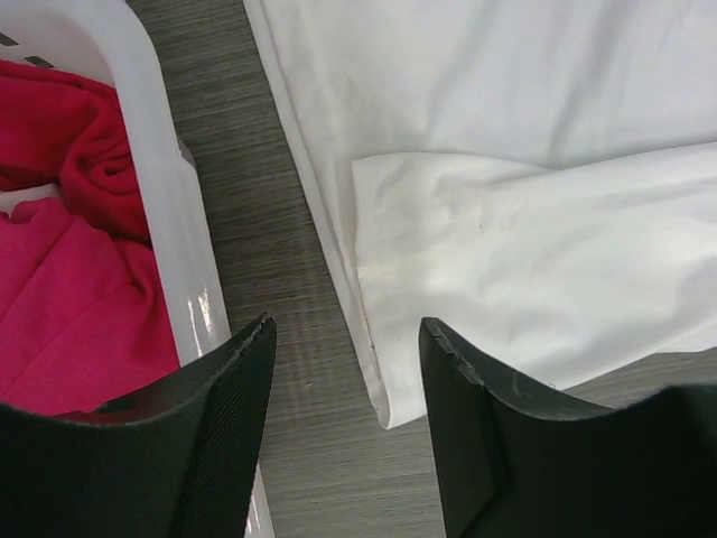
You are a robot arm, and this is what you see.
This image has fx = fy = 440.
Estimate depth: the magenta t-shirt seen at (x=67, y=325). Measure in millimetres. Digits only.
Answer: 139
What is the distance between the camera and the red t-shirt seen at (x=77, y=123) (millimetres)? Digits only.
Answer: 155
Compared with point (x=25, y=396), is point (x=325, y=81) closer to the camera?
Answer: No.
